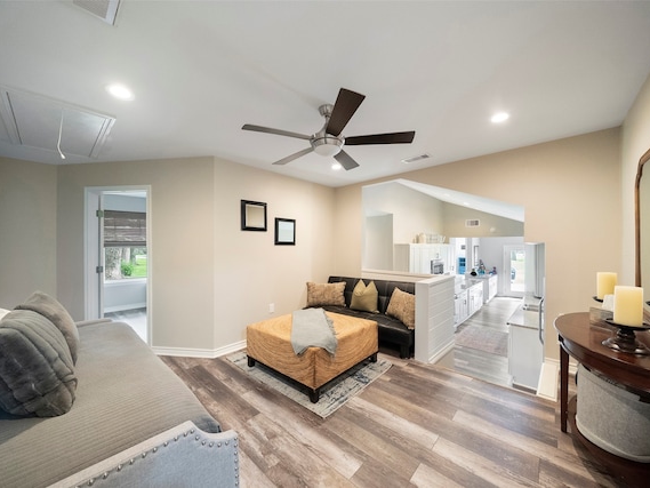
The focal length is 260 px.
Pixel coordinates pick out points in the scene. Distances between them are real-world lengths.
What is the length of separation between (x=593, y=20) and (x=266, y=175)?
3302 millimetres

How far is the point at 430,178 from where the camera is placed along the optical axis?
375cm

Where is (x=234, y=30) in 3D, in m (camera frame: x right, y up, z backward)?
(-0.47, 1.10, -1.32)

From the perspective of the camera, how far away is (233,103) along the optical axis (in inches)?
78.0

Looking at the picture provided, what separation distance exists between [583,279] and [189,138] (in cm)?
426

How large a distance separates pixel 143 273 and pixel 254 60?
627 centimetres

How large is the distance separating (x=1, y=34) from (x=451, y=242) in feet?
27.0

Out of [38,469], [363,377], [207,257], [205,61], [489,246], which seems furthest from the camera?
[489,246]

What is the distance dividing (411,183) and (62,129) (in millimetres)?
4112

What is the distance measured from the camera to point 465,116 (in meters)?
2.26

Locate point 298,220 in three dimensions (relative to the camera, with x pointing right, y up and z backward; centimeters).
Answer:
(-44, 40, -427)

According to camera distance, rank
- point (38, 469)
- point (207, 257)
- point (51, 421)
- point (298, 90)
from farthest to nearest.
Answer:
1. point (207, 257)
2. point (298, 90)
3. point (51, 421)
4. point (38, 469)

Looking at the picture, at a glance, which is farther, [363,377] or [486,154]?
[486,154]

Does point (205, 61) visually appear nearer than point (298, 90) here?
Yes

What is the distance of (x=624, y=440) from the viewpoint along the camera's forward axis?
4.94 ft

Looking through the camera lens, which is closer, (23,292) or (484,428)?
(484,428)

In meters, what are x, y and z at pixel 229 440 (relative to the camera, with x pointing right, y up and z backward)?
(-0.43, -0.87, -1.14)

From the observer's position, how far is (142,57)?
148 centimetres

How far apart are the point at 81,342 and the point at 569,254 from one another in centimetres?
444

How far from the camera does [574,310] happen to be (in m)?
2.76

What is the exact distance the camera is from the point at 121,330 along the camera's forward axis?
210 cm

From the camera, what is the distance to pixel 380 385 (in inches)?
101

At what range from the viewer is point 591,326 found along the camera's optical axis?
1.84 meters
